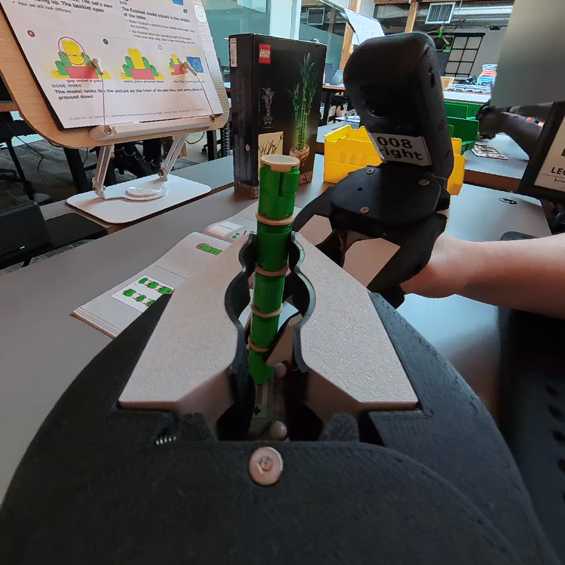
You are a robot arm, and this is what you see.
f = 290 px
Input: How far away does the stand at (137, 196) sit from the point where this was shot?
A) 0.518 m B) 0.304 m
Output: A)
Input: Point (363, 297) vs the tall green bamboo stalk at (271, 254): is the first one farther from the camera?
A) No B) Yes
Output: A)
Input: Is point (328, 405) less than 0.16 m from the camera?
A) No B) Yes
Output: B)
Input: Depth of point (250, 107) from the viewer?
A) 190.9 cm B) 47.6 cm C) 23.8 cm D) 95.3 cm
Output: B)
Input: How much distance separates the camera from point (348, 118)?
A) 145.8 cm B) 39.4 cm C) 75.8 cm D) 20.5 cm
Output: A)
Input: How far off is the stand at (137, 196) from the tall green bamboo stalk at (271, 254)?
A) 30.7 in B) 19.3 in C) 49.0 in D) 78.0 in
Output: B)
